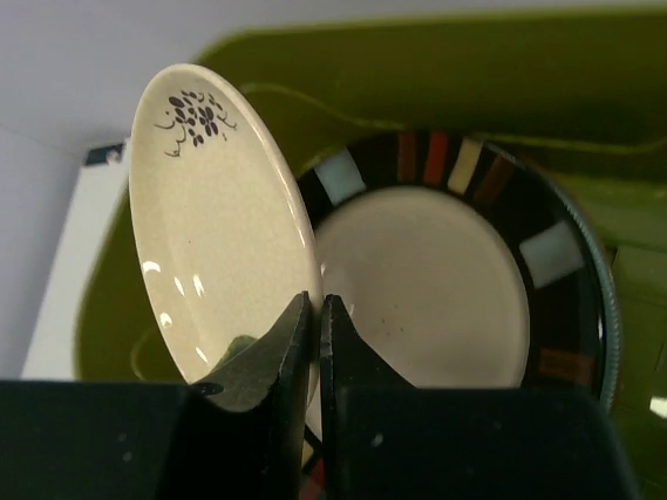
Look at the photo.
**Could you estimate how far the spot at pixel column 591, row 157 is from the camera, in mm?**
275

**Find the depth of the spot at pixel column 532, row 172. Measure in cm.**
22.0

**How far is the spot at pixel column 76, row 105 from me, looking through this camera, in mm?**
616

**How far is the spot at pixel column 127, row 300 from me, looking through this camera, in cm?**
34.4

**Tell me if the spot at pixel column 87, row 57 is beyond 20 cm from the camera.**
Yes.

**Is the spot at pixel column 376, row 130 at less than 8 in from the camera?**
No.

